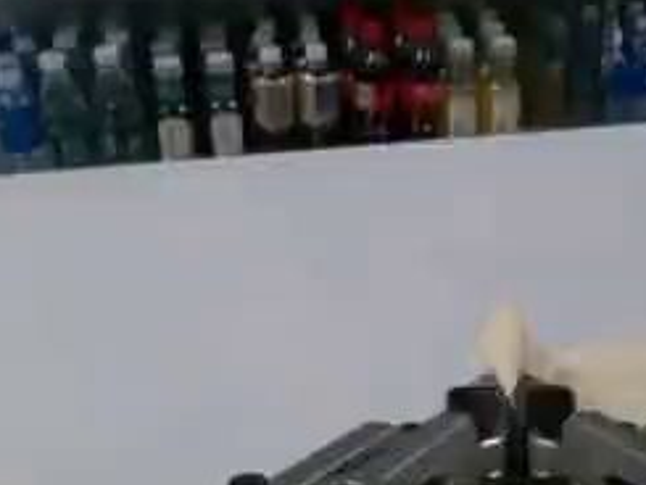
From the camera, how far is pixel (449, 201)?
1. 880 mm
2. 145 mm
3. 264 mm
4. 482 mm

4. 482 mm

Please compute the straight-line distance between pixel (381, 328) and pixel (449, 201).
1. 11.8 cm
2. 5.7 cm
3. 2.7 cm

1. 11.8 cm

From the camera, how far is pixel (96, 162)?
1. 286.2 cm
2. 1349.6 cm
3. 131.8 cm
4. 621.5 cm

3. 131.8 cm

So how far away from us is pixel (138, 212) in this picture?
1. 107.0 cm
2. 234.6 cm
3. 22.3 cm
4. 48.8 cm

4. 48.8 cm

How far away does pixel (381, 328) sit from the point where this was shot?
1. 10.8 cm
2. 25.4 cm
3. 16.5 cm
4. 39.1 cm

4. 39.1 cm

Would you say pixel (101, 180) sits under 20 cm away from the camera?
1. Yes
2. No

2. No

